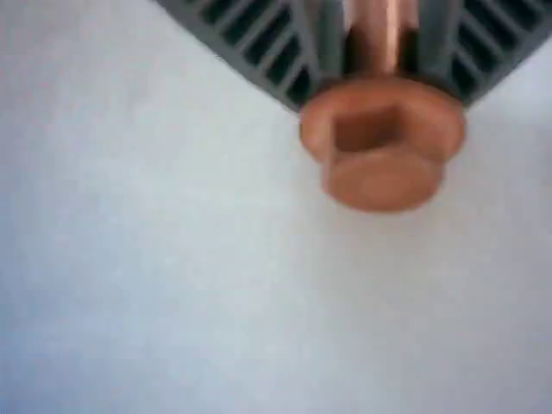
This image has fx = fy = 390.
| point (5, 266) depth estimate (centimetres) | 15.5 |
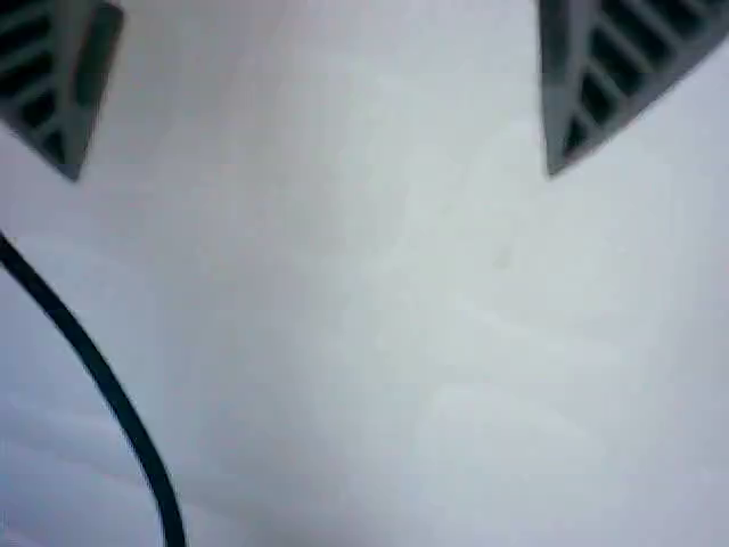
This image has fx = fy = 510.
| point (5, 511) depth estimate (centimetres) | 21.1 |
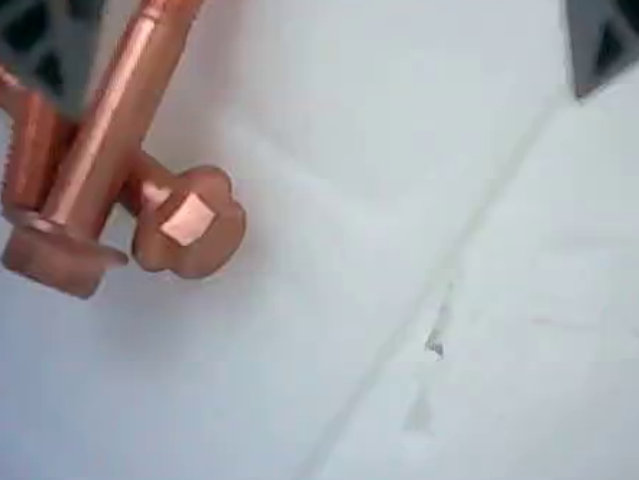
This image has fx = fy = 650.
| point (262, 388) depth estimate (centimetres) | 22.9 |
